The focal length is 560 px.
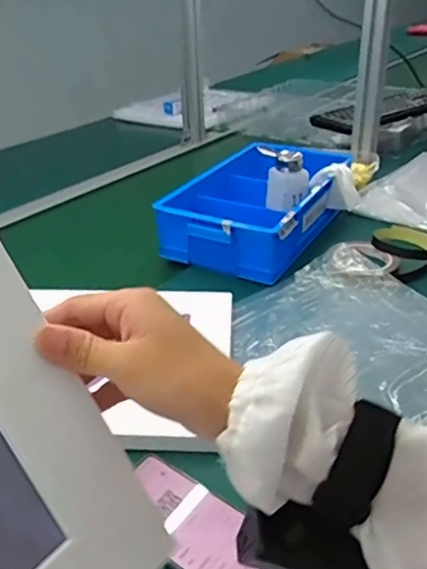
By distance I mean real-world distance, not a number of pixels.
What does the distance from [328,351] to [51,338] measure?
0.466 ft

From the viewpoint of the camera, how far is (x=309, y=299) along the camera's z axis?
28.97 inches

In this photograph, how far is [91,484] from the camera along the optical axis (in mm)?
305

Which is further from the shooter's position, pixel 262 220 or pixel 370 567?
pixel 262 220

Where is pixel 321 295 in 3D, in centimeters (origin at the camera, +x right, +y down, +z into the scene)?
(14.4, 1.5, 74.4)

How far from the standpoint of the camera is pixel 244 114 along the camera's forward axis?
1381mm

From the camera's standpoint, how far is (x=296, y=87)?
1.58m

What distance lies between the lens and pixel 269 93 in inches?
62.33

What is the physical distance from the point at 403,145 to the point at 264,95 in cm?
51.0

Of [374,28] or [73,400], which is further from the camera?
[374,28]

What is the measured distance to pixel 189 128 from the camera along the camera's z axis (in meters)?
1.35

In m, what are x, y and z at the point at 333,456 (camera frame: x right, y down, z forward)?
(0.057, 0.082, 0.263)

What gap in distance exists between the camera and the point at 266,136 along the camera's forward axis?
1.38m

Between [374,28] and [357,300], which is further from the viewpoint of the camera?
[374,28]

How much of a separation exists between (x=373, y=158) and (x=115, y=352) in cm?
91.9

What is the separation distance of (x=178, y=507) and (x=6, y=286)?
265 millimetres

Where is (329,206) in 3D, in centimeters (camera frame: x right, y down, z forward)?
(18.4, -12.4, 89.0)

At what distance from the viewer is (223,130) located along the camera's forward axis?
1.46 meters

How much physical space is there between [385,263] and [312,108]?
80.3cm

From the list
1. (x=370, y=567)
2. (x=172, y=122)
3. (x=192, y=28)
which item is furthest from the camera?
(x=172, y=122)

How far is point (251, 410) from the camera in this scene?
0.846 ft

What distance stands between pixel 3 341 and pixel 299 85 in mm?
1472

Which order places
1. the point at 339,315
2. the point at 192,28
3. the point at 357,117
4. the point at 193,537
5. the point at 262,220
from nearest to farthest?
the point at 193,537
the point at 339,315
the point at 262,220
the point at 357,117
the point at 192,28
